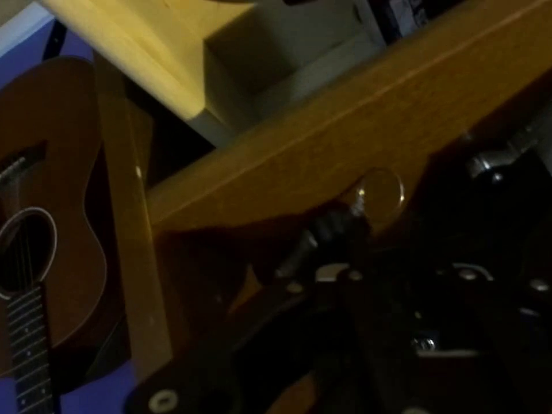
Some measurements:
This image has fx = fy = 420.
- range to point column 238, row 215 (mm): 178
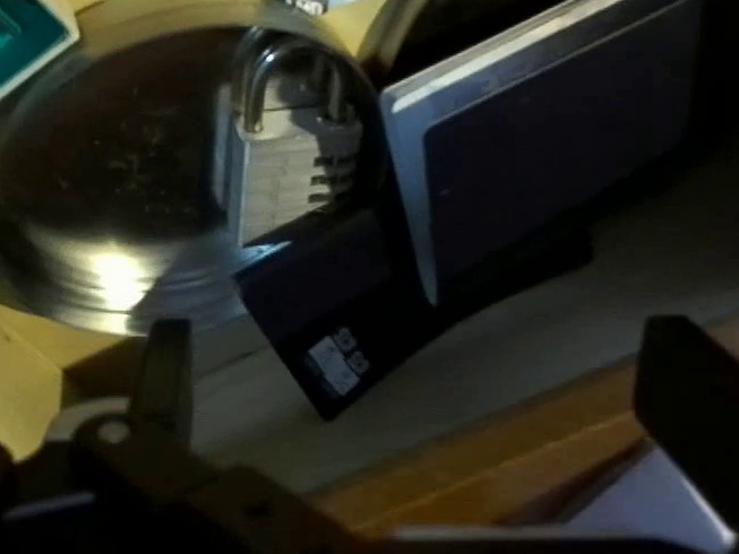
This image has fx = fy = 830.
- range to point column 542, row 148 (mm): 275
